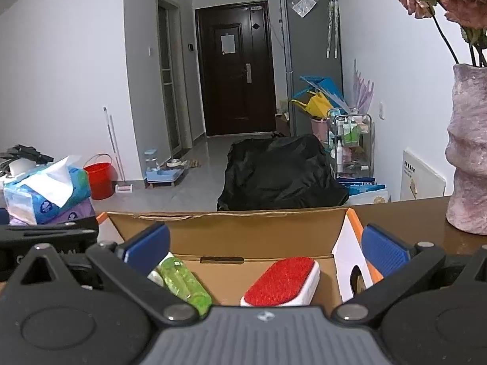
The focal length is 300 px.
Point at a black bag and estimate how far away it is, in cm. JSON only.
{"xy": [282, 173], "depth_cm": 146.1}
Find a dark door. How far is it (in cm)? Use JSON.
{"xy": [236, 68], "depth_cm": 448.4}
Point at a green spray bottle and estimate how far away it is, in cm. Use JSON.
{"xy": [183, 282], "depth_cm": 28.4}
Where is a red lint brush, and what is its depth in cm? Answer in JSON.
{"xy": [282, 282], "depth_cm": 25.0}
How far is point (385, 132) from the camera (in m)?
1.614
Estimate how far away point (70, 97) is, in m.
2.456
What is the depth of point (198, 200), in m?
2.383
